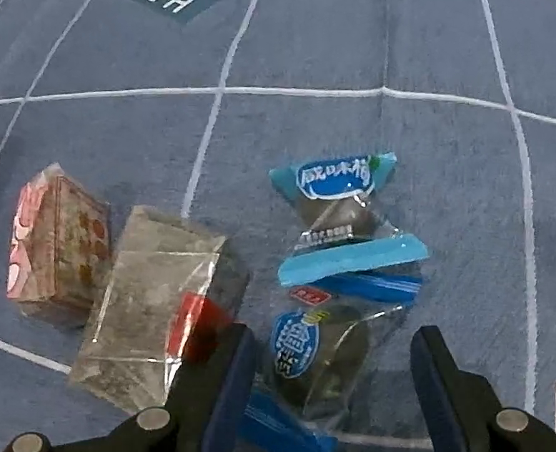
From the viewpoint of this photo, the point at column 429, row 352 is 3.8 inches away.
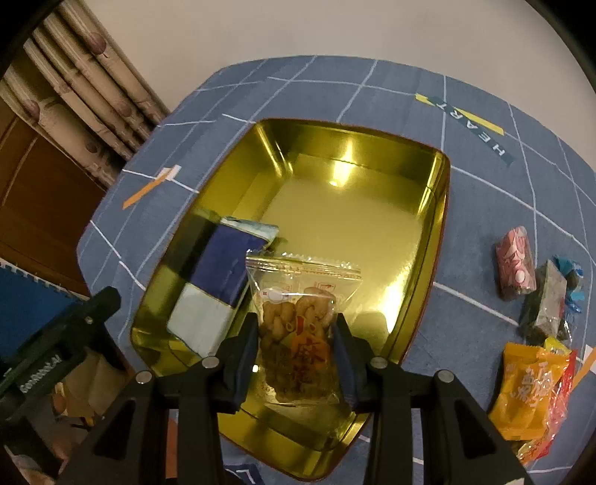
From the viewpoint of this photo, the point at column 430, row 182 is 6.4 inches away.
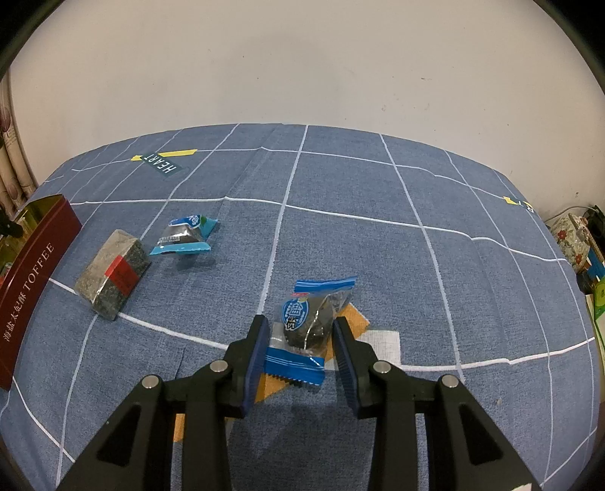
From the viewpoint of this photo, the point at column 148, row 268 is 6.0 inches away.
